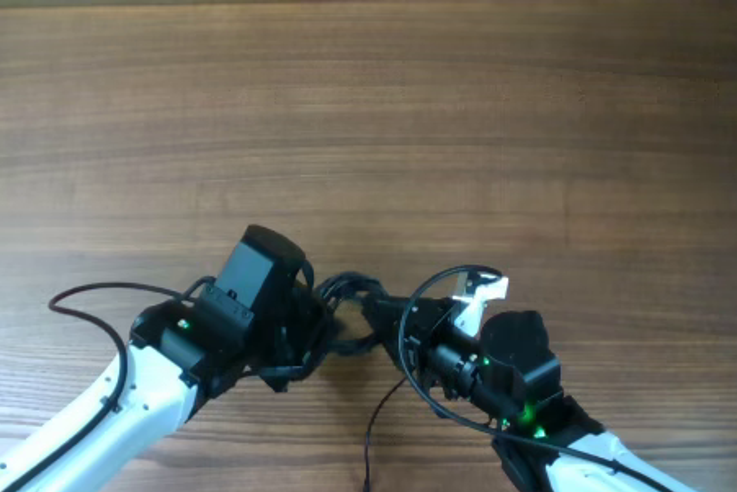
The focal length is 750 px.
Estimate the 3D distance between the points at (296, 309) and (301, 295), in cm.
1.5
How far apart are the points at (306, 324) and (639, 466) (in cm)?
30.7
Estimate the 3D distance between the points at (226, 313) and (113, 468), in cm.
15.9
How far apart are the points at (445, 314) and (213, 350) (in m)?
0.262
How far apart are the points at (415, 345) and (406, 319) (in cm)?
8.9
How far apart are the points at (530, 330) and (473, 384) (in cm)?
9.8
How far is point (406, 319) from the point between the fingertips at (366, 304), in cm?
4.5
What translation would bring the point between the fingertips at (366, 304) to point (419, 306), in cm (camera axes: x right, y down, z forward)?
5.0, 0.1, -4.3
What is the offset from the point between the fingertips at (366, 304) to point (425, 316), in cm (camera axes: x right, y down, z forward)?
5.5, 1.1, -5.6
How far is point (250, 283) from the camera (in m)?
0.599
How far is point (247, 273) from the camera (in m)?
0.598
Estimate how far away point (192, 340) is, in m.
0.567
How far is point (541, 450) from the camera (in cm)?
64.1
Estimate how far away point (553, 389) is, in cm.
65.0
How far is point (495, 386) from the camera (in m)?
0.667
